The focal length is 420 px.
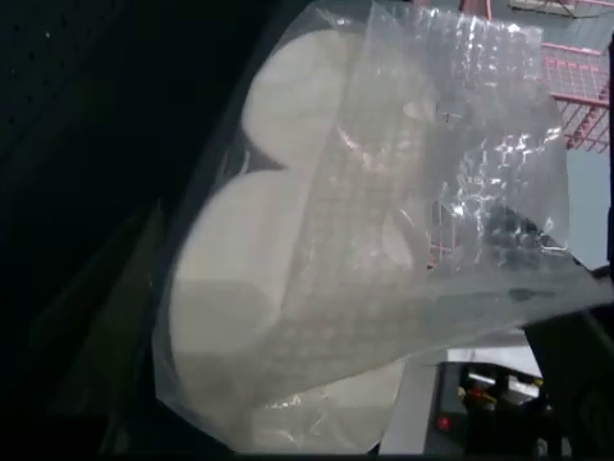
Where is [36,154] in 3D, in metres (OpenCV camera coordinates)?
(-0.224, -0.063, 0.342)

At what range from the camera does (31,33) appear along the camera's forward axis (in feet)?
1.14

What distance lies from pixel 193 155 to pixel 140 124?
5.9cm

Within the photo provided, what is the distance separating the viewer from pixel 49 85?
367 millimetres

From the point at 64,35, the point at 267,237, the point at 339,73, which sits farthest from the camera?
the point at 64,35

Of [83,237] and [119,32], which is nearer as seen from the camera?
[83,237]

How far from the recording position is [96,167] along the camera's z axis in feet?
1.13

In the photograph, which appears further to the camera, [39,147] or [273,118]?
[39,147]

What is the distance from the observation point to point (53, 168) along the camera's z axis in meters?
0.34

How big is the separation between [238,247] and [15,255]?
0.27m

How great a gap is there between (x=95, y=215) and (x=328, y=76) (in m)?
0.24

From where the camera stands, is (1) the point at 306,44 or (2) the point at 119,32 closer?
(1) the point at 306,44

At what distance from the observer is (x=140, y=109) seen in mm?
375

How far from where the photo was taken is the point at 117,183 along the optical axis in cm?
33.9

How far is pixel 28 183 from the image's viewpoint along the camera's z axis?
0.33 metres

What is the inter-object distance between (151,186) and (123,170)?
1.11 inches

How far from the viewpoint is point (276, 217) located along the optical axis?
13.0cm

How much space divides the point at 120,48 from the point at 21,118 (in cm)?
12.1

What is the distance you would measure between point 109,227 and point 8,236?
72 millimetres

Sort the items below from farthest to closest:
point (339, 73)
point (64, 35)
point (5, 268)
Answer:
point (64, 35), point (5, 268), point (339, 73)

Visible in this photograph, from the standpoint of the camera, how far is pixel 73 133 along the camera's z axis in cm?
35.6

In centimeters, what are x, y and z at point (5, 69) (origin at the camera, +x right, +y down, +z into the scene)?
(-24.3, -12.9, 33.2)

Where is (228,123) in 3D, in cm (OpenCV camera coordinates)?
(-7.1, -9.5, 37.5)
